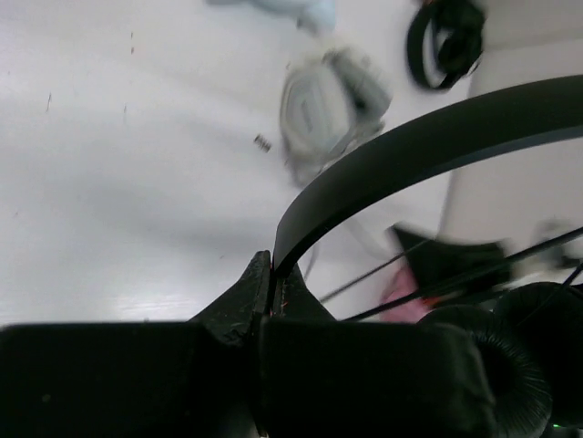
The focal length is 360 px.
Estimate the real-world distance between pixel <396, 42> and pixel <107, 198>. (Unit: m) about 0.533 metres
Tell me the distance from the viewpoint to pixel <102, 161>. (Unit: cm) about 35.3 centimetres
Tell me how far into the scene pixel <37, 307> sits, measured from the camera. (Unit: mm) about 340 millimetres
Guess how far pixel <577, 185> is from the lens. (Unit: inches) about 26.5 inches
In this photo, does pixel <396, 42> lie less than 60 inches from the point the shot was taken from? yes
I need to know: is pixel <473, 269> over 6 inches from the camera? yes
